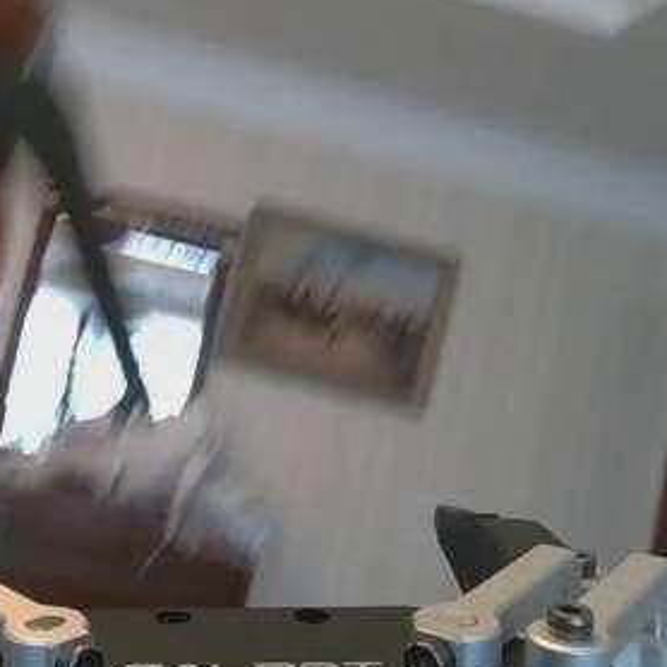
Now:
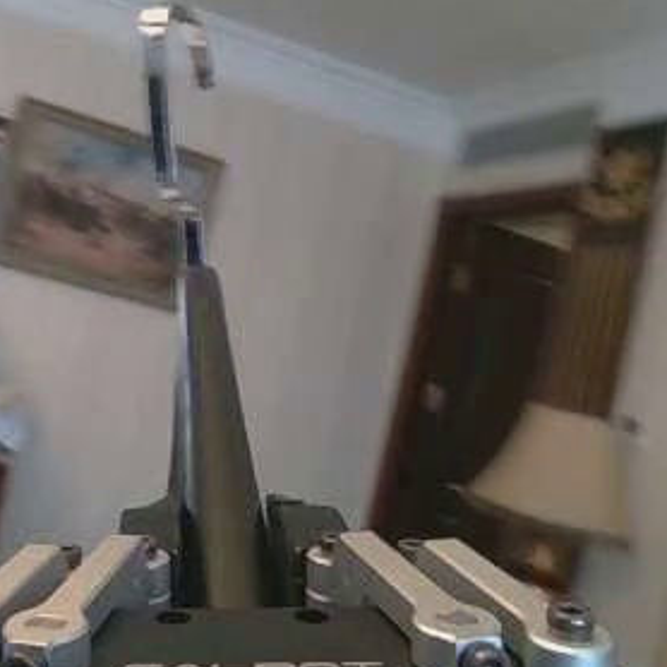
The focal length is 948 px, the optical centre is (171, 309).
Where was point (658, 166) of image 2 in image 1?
out of view
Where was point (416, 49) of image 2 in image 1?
[663, 133]
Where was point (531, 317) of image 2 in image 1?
out of view
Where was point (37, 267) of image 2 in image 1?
[272, 371]
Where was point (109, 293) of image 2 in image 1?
[345, 396]
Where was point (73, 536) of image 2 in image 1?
hidden
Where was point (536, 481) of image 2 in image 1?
out of view
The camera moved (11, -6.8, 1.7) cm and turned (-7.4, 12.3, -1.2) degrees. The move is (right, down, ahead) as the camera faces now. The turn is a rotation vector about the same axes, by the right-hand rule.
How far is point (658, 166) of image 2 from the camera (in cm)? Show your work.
Match in image 1: out of view, so can't triangulate
Depth by eye ≈ 280.0 cm
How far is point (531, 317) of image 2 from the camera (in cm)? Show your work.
Match in image 1: out of view, so can't triangulate
Depth by eye ≈ 358.1 cm
